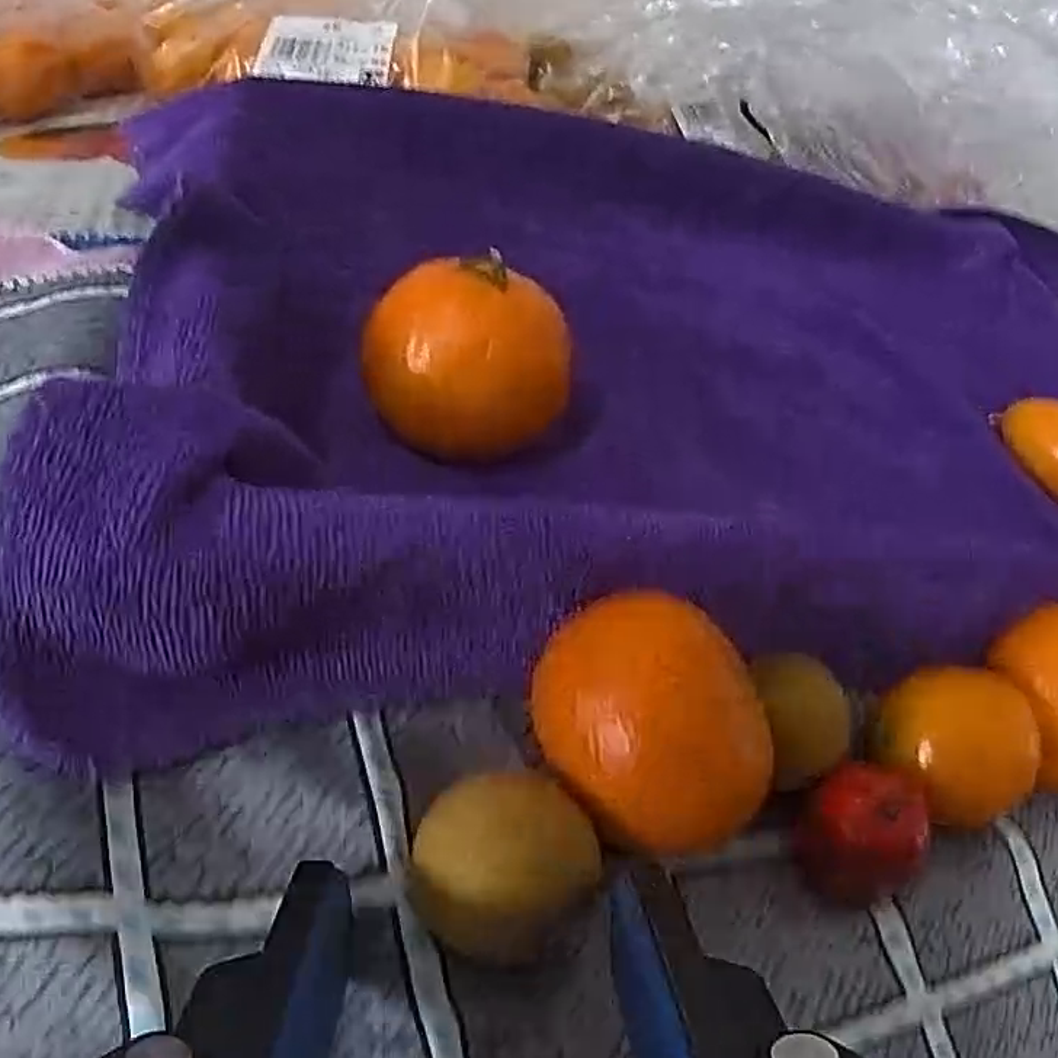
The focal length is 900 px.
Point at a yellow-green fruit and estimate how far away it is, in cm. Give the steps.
Position in the image: (506, 866)
Edges: (426, 929), (568, 798)
Size in pixels = √((568 − 426)² + (929 − 798)²) = 193 px
True size ≈ 2.6 cm
Distance = focal length × true size ÷ size in pixels = 900 × 2.6 ÷ 193 = 12.1 cm
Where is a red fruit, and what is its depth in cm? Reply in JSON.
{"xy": [862, 833], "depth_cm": 13.5}
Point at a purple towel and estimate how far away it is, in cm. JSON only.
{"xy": [717, 409], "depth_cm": 22.0}
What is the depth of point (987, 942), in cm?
14.4
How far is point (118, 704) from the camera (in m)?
0.123
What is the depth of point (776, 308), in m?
0.266
